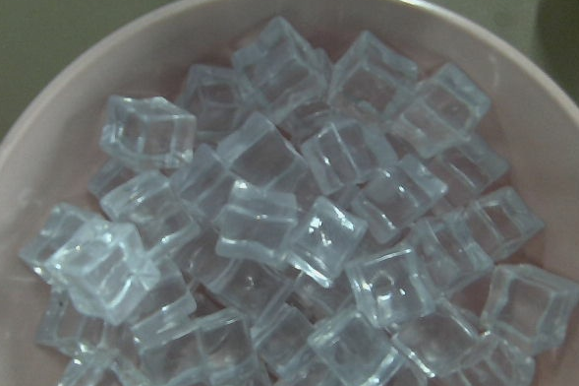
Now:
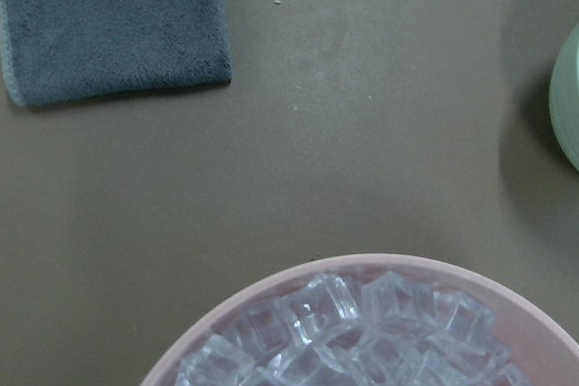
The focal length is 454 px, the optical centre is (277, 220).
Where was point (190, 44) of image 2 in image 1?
out of view
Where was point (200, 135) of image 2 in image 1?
out of view
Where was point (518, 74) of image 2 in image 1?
out of view
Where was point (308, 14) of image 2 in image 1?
out of view
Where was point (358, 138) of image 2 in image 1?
out of view
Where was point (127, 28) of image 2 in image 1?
out of view
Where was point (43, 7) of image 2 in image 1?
out of view
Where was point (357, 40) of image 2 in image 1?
out of view
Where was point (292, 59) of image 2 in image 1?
out of view
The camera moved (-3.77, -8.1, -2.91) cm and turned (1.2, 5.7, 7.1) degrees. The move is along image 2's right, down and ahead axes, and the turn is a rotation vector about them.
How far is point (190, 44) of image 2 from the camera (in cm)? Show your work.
In image 1: out of view, so can't triangulate
Depth by eye ≈ 25.9 cm
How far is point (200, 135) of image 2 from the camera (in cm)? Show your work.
In image 1: out of view, so can't triangulate
Depth by eye ≈ 26.5 cm
